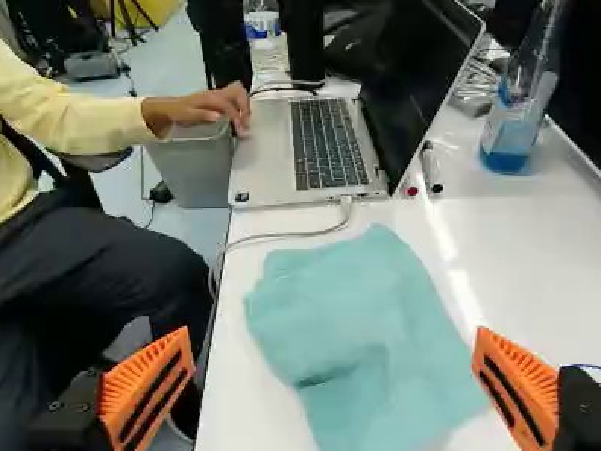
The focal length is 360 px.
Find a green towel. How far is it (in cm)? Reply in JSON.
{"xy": [348, 319], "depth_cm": 34.6}
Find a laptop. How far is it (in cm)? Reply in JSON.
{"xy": [310, 148], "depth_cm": 57.9}
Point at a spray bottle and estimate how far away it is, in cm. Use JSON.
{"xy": [530, 79], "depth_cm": 46.5}
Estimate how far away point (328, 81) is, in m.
0.769
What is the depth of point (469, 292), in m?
0.397
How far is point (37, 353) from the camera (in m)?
0.619
